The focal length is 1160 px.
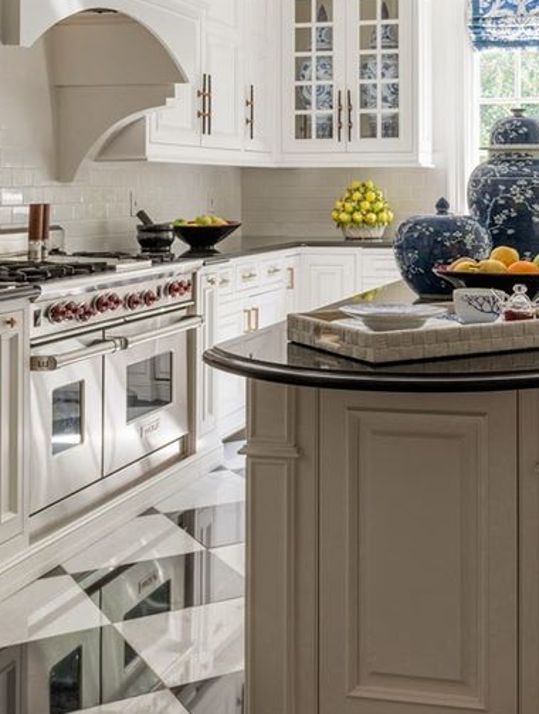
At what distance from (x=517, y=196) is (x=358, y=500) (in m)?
1.48

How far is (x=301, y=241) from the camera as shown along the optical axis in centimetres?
640

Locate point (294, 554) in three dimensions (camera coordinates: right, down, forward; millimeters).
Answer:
(50, 384, 2323)

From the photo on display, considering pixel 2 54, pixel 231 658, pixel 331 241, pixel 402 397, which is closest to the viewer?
pixel 402 397

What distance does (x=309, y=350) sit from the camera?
7.31 ft

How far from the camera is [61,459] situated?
12.5ft

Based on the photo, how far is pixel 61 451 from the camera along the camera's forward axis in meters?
3.81

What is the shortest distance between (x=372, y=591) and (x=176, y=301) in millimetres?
2482

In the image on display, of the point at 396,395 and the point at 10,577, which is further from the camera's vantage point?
the point at 10,577

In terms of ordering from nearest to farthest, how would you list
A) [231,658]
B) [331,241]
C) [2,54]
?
[231,658] < [2,54] < [331,241]

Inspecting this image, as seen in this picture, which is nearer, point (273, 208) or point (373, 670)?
point (373, 670)

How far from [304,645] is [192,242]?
10.6 feet

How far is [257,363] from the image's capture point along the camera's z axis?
82.0 inches

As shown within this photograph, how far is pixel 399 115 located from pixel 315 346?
14.4 ft

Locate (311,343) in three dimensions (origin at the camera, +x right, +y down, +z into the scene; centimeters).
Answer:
(8, -3, 225)

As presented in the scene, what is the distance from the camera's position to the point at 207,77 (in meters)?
5.56

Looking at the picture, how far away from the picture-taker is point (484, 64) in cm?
678

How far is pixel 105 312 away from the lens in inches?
157

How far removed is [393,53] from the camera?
250 inches

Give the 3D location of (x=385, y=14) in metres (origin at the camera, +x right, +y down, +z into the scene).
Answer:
(0.65, -1.92, 6.33)

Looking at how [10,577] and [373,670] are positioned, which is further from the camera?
[10,577]

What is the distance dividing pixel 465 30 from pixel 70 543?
13.7 feet

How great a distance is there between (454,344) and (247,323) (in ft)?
11.2
